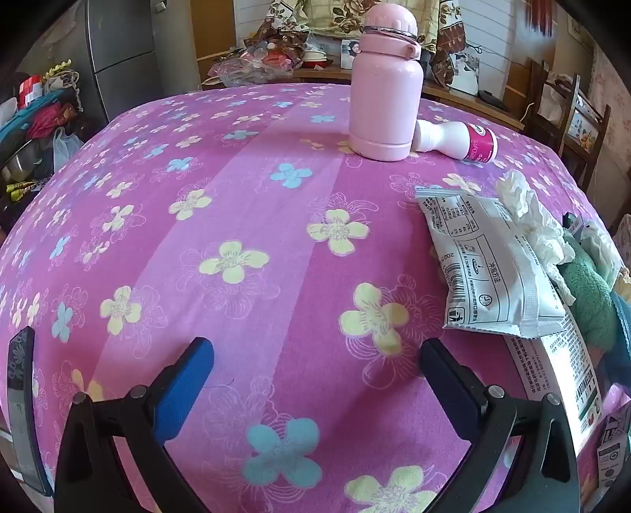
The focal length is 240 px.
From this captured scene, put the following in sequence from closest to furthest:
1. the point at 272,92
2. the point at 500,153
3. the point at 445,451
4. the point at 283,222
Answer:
the point at 445,451, the point at 283,222, the point at 500,153, the point at 272,92

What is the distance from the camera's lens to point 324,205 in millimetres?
176

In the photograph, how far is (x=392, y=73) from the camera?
0.144 metres

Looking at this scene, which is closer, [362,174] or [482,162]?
[362,174]

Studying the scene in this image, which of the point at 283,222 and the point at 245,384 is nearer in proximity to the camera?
the point at 245,384

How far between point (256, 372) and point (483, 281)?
120mm

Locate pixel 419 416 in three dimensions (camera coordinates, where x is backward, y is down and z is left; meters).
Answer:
(-0.091, 0.068, -0.049)

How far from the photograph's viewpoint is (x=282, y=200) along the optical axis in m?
0.180

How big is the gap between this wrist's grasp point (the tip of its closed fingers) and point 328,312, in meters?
0.016

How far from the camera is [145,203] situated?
0.190m

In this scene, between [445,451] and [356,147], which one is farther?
[356,147]

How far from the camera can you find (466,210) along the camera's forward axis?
0.455 feet

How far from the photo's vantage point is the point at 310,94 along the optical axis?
15.77 inches

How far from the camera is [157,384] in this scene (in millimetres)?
67

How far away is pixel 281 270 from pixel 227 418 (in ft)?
0.287

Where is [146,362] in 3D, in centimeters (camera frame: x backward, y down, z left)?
(-10.5, 5.1, 9.5)

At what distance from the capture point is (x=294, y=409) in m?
0.096

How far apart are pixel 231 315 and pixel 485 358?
14.3 cm

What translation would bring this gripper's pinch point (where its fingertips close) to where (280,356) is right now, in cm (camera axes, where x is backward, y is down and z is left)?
(1.9, 0.6, 1.6)

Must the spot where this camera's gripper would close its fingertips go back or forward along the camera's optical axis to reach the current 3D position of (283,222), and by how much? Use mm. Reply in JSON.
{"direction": "forward", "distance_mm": 35}

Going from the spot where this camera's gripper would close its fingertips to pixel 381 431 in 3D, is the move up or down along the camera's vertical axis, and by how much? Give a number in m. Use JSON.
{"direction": "down", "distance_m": 0.037}

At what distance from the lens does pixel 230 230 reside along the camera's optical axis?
0.162m

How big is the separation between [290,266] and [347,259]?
0.034m

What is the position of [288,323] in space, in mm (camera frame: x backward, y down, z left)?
(-122, 27, 13)

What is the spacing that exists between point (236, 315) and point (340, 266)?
2.61 inches

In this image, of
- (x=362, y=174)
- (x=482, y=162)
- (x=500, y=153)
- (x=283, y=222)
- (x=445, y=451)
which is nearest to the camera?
(x=445, y=451)

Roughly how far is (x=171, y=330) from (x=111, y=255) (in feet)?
0.359
